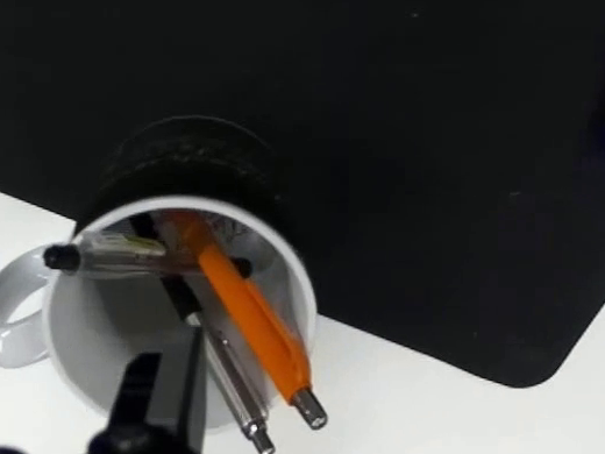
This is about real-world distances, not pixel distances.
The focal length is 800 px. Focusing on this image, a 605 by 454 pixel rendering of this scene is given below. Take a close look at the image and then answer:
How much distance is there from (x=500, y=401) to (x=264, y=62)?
0.206 metres

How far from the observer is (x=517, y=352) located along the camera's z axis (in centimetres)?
38.7

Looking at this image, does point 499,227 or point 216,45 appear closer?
point 216,45

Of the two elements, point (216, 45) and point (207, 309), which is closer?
point (207, 309)

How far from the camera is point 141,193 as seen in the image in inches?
9.63

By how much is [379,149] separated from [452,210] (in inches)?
1.72

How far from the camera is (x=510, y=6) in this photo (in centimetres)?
32.1

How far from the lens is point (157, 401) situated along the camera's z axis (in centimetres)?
12.6

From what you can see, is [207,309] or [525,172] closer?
[207,309]

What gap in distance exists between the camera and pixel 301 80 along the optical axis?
1.070 ft

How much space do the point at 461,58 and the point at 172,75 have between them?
0.116m

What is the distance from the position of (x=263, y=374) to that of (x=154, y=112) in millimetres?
121

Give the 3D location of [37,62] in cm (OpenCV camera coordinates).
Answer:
(-10.6, -6.5, 31.5)

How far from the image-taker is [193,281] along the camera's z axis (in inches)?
11.52

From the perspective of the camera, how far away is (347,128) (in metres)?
0.335

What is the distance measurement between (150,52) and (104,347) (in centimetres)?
11.9

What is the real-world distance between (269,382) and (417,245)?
11.6cm

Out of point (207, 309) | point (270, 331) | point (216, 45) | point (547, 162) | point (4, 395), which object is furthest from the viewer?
point (4, 395)

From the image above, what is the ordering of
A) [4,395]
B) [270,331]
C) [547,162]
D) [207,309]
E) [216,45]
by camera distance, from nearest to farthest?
1. [270,331]
2. [207,309]
3. [216,45]
4. [547,162]
5. [4,395]

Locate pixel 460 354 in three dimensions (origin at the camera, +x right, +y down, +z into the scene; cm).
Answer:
(7.5, 6.1, 38.4)

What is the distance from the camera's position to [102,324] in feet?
0.922

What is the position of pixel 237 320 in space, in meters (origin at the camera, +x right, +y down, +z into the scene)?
(-0.022, 0.032, 0.269)

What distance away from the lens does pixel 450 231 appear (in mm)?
357
